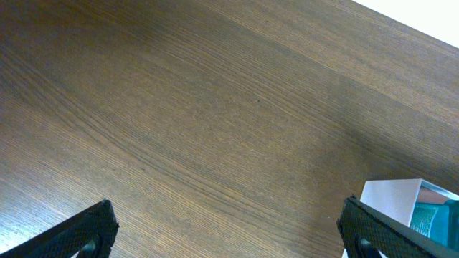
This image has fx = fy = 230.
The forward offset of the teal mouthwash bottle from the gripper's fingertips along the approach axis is 0.092 meters.
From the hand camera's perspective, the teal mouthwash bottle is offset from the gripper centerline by 0.102 meters down.
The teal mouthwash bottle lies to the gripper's right.
